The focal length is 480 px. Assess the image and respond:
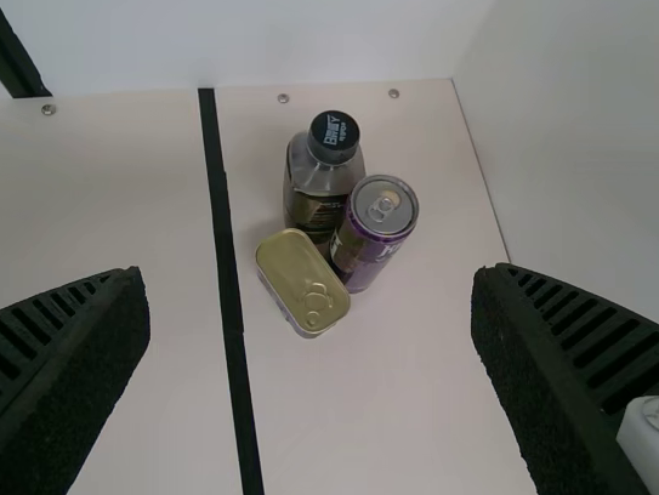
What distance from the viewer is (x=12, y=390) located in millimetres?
69

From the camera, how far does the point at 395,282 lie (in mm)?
507

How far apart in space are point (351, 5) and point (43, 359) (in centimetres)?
49.7

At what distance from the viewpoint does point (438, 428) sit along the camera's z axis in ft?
1.50

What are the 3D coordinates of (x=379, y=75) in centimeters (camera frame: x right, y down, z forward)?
(6.3, -21.5, 59.6)

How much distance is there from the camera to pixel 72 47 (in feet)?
1.57

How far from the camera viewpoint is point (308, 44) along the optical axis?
52.8cm

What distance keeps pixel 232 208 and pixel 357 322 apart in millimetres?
179

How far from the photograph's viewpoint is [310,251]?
1.486 ft

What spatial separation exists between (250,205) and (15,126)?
0.26 m

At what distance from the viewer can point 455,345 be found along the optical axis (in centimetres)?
49.1

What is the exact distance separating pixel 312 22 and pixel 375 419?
0.41 meters

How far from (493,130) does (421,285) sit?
202mm

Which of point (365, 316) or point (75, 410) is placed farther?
point (365, 316)

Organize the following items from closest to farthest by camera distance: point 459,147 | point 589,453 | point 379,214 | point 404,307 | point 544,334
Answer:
point 589,453
point 544,334
point 379,214
point 404,307
point 459,147

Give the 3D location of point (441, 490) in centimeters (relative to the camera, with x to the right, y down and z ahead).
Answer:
(10.4, 22.6, 43.6)

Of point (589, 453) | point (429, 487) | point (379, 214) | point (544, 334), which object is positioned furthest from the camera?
point (429, 487)

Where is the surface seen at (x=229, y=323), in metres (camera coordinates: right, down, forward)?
(-0.096, 0.074, 0.466)

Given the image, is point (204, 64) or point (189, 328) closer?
point (189, 328)

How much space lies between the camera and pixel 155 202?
1.646 ft

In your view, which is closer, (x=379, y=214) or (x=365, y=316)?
(x=379, y=214)

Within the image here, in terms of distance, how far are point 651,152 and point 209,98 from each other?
17.60 inches

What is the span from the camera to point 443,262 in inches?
20.65
